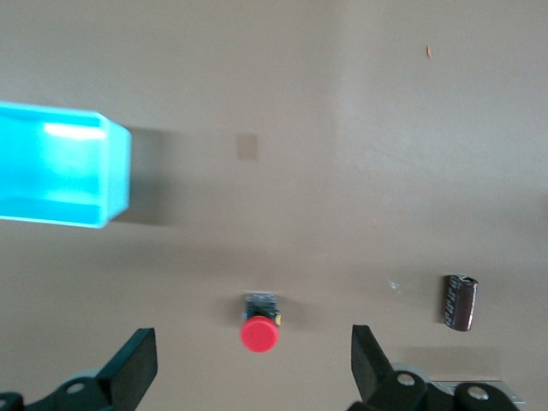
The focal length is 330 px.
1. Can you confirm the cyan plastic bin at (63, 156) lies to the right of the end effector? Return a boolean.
false
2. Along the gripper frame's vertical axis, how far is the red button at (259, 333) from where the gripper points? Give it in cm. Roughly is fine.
down 8
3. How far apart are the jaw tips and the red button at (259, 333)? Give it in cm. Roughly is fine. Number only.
18
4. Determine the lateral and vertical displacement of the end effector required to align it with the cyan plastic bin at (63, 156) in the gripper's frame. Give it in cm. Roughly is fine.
left 23, up 10
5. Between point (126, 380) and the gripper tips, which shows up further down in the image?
point (126, 380)
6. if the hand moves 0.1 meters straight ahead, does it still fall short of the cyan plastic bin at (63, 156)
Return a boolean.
true
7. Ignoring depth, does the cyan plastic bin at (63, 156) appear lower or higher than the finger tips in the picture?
higher
